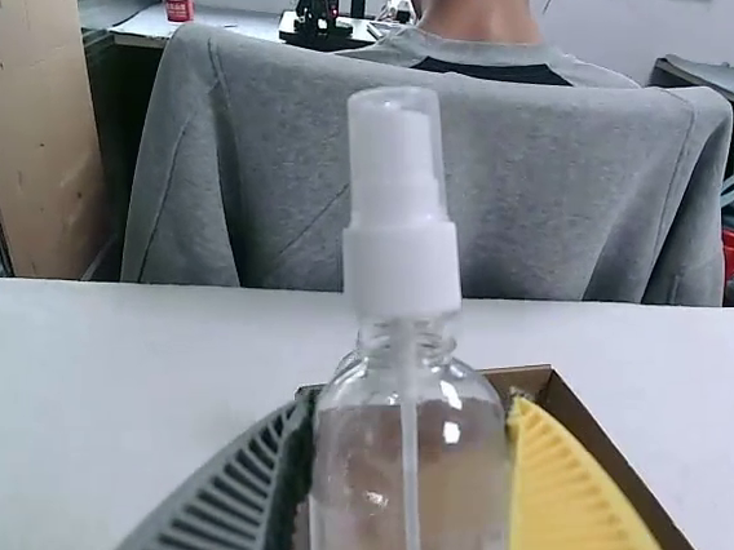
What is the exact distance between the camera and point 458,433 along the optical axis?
0.355 feet

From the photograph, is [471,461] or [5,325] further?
[5,325]

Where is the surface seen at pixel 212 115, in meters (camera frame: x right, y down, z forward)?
(-0.128, -0.132, 0.492)

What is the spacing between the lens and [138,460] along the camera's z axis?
36.6 cm

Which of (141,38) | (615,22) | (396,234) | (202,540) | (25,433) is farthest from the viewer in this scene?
(615,22)

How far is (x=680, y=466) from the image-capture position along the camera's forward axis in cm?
39.8

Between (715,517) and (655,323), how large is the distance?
0.691ft

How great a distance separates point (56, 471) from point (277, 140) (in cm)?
30.0

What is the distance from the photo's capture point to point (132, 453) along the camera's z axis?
14.53 inches

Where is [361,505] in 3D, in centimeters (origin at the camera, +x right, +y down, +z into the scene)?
(-0.1, 4.5, 11.3)

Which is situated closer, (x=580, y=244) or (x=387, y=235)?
(x=387, y=235)

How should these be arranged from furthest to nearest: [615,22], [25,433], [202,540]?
[615,22] > [25,433] > [202,540]

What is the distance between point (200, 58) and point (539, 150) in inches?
11.45

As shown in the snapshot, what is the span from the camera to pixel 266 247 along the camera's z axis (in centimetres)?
56.5

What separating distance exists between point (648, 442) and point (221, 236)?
0.400 m

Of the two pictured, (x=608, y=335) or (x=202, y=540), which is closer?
(x=202, y=540)

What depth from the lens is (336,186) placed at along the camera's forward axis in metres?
0.534

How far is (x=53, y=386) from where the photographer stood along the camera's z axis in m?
0.416

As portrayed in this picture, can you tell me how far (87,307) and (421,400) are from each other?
461 millimetres

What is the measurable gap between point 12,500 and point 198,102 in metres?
0.314

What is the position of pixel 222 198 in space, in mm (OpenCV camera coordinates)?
(-133, -71, 544)

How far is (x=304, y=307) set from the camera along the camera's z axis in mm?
506

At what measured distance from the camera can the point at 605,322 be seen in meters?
0.535
